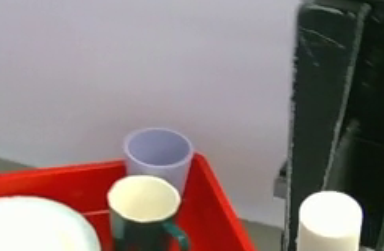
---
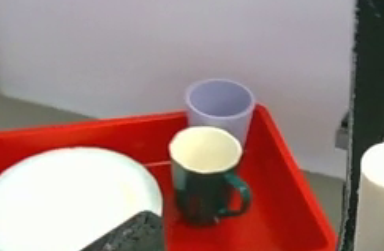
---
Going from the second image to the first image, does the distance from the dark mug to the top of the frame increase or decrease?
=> increase
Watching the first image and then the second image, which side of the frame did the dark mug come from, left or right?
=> left
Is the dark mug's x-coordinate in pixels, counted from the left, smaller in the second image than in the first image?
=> no
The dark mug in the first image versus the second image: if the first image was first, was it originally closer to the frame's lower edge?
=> yes
